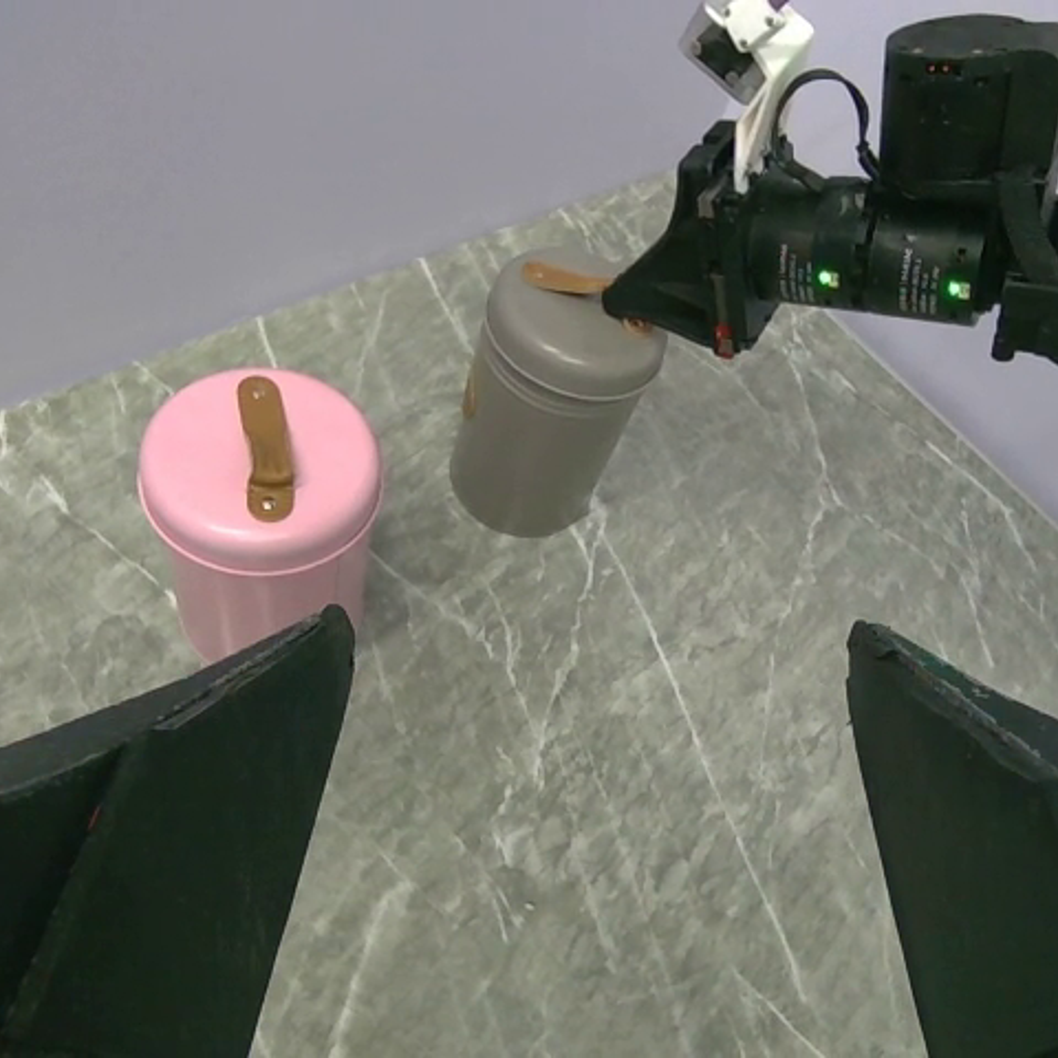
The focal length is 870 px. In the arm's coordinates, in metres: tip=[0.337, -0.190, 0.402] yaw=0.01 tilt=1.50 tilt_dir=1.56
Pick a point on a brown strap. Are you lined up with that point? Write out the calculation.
Brown strap: pixel (261, 397)
Going straight down, the gripper lands at: (403, 971)
Offset right in the picture ≈ -0.118 m
Offset up in the picture ≈ 0.218 m
Picture right, in the arm's axes = (cos(yaw), sin(yaw)) = (cos(0.01), sin(0.01)) = (1.000, 0.010)
Picture up, in the arm's axes = (-sin(yaw), cos(yaw)) = (-0.010, 1.000)
Move = offset right · picture right + offset up · picture up = -0.118 · (1.000, 0.010) + 0.218 · (-0.010, 1.000) = (-0.120, 0.217) m
New position = tip + move = (0.337, -0.190) + (-0.120, 0.217) = (0.217, 0.027) m
Distance to move = √((-0.120)² + 0.217²) = 0.248 m
Lined up (within 0.02 m)? 0.248 ≥ 0.02, so no
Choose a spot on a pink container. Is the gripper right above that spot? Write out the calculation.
Pink container: pixel (265, 549)
Going straight down, the gripper lands at: (403, 971)
Offset right in the picture ≈ -0.098 m
Offset up in the picture ≈ 0.143 m
Picture right, in the arm's axes = (cos(yaw), sin(yaw)) = (cos(0.01), sin(0.01)) = (1.000, 0.010)
Picture up, in the arm's axes = (-sin(yaw), cos(yaw)) = (-0.010, 1.000)
Move = offset right · picture right + offset up · picture up = -0.098 · (1.000, 0.010) + 0.143 · (-0.010, 1.000) = (-0.099, 0.142) m
New position = tip + move = (0.337, -0.190) + (-0.099, 0.142) = (0.238, -0.048) m
Distance to move = √((-0.099)² + 0.142²) = 0.173 m
Lined up (within 0.02 m)? 0.173 ≥ 0.02, so no
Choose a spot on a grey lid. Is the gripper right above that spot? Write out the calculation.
Grey lid: pixel (558, 340)
Going straight down, the gripper lands at: (403, 971)
Offset right in the picture ≈ 0.021 m
Offset up in the picture ≈ 0.288 m
Picture right, in the arm's axes = (cos(yaw), sin(yaw)) = (cos(0.01), sin(0.01)) = (1.000, 0.010)
Picture up, in the arm's axes = (-sin(yaw), cos(yaw)) = (-0.010, 1.000)
Move = offset right · picture right + offset up · picture up = 0.021 · (1.000, 0.010) + 0.288 · (-0.010, 1.000) = (0.018, 0.288) m
New position = tip + move = (0.337, -0.190) + (0.018, 0.288) = (0.355, 0.098) m
Distance to move = √(0.018² + 0.288²) = 0.289 m
Lined up (within 0.02 m)? 0.289 ≥ 0.02, so no
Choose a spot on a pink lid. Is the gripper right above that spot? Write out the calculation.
Pink lid: pixel (197, 461)
Going straight down, the gripper lands at: (403, 971)
Offset right in the picture ≈ -0.135 m
Offset up in the picture ≈ 0.177 m
Picture right, in the arm's axes = (cos(yaw), sin(yaw)) = (cos(0.01), sin(0.01)) = (1.000, 0.010)
Picture up, in the arm's axes = (-sin(yaw), cos(yaw)) = (-0.010, 1.000)
Move = offset right · picture right + offset up · picture up = -0.135 · (1.000, 0.010) + 0.177 · (-0.010, 1.000) = (-0.137, 0.176) m
New position = tip + move = (0.337, -0.190) + (-0.137, 0.176) = (0.200, -0.014) m
Distance to move = √((-0.137)² + 0.176²) = 0.223 m
Lined up (within 0.02 m)? 0.223 ≥ 0.02, so no
